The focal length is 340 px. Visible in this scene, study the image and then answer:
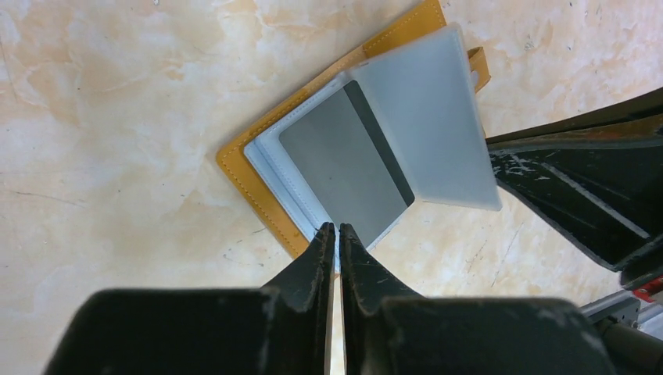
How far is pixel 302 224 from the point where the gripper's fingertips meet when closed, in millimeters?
41

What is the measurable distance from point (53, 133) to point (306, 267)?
117 millimetres

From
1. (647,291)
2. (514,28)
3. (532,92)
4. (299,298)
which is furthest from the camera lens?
(532,92)

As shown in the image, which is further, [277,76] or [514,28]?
[514,28]

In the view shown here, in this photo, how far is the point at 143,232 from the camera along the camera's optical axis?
0.503 ft

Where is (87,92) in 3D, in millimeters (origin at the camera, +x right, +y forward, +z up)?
(-100, 134, 38)

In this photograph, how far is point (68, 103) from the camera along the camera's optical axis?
13.2 centimetres

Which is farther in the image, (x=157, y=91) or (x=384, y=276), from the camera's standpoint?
(x=157, y=91)

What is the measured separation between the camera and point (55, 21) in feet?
0.41

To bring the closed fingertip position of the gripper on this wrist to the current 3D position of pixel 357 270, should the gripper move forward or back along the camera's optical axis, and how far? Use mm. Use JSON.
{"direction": "back", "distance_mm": 57}

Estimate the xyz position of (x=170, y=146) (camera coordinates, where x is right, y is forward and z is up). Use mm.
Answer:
(-75, 152, 19)

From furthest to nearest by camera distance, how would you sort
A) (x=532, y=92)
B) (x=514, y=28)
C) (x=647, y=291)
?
(x=532, y=92) → (x=514, y=28) → (x=647, y=291)

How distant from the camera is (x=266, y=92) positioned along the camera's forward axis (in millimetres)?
169

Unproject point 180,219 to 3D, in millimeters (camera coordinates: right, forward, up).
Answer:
(-74, 160, -15)

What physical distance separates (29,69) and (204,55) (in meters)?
0.06

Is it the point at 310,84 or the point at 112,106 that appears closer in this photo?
the point at 112,106

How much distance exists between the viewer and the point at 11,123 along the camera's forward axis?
0.12 m

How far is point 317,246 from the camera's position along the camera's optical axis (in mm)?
114

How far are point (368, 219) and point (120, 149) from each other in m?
0.13

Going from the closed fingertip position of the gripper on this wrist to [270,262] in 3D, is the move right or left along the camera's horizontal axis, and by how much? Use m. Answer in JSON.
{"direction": "left", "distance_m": 0.037}

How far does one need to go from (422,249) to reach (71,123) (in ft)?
0.70

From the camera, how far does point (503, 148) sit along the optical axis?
15.7cm

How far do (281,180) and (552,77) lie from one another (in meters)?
0.25

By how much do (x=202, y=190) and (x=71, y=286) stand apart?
0.07m

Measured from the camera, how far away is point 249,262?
7.14 inches

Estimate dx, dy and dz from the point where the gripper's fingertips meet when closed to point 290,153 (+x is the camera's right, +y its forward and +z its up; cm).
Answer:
(-2.4, 2.2, 3.7)

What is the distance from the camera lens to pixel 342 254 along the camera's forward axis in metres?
0.11
